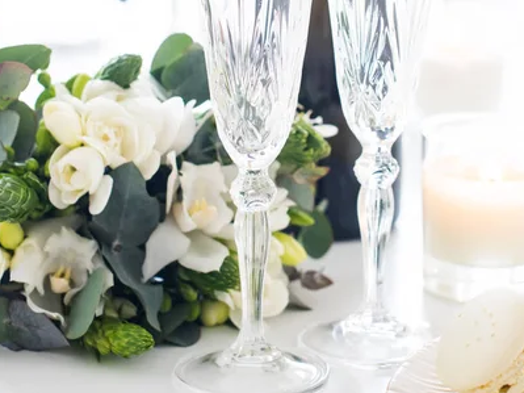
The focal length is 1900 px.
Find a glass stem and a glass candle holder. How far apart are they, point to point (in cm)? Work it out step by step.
Glass stem: at (252, 254), depth: about 73.8 cm
Glass candle holder: at (486, 204), depth: about 85.2 cm
Gap across the image: about 10.1 cm
Depth gap = 85.2 - 73.8 = 11.4 cm
Distance = sqrt(gap across the image^2 + depth gap^2) = sqrt(10.1^2 + 11.4^2) = 15.2 cm
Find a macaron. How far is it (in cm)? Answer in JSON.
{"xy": [495, 347], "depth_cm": 67.4}
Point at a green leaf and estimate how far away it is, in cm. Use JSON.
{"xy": [130, 234], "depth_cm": 76.7}
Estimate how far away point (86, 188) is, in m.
0.76
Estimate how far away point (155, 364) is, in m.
0.76
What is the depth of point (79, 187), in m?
0.76
